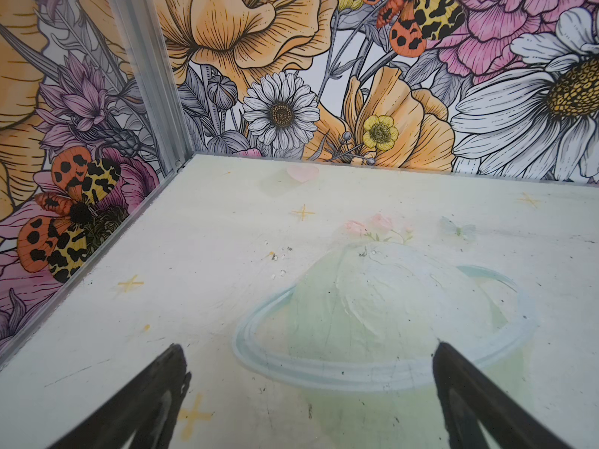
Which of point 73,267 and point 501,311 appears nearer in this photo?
point 501,311

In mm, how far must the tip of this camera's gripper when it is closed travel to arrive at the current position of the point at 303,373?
114

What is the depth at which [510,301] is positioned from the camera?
234 mm

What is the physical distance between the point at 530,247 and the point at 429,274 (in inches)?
5.55

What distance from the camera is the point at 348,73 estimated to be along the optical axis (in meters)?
0.371

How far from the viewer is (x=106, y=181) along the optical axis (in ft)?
1.176

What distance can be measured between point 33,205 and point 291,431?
0.322 meters

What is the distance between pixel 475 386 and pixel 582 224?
0.404 metres

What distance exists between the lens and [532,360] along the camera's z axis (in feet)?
0.640

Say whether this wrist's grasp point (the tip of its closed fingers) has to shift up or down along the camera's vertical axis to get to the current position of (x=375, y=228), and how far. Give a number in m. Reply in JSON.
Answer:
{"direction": "up", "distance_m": 0.044}

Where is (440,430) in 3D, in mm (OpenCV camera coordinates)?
(94, 129, 166)

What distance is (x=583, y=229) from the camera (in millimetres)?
303

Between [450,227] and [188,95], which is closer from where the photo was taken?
[450,227]

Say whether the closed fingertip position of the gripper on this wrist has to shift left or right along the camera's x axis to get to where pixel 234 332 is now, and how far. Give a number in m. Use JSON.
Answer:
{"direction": "left", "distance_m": 0.059}

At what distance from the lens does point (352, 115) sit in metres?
0.404

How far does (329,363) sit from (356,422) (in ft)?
0.127

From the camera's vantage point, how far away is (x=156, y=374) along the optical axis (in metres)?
0.081

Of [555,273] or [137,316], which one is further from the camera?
[555,273]

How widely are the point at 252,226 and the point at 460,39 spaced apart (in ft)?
1.187

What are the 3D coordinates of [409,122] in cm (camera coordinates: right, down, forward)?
(17.9, -15.4, 39.4)

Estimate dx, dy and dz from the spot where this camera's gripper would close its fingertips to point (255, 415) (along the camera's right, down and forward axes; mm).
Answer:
(-34, 73, 81)

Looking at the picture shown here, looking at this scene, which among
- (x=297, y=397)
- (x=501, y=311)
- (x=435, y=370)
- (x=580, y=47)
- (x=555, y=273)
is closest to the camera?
(x=435, y=370)

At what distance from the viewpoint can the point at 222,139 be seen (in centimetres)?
47.4

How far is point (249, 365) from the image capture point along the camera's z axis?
7.87 inches

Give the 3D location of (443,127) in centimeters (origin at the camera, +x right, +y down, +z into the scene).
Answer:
(23.3, -14.6, 38.9)

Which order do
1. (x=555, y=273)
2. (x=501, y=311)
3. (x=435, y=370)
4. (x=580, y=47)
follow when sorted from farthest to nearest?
(x=580, y=47), (x=555, y=273), (x=501, y=311), (x=435, y=370)

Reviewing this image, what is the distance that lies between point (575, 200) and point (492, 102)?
0.180 metres
